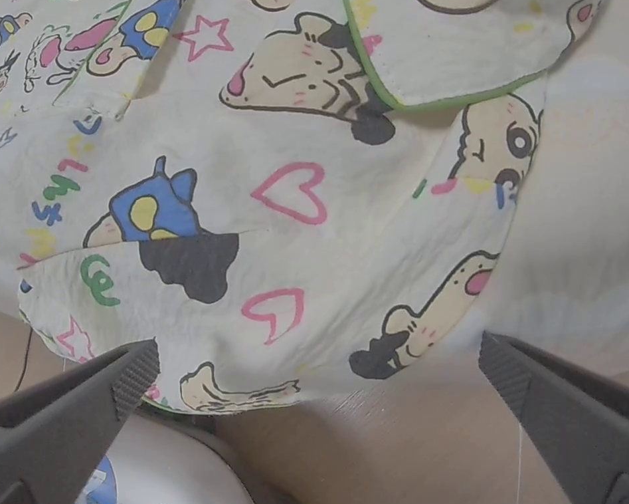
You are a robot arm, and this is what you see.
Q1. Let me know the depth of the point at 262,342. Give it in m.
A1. 0.104 meters

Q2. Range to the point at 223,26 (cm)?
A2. 11.6 centimeters

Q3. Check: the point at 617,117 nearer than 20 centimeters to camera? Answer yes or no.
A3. yes

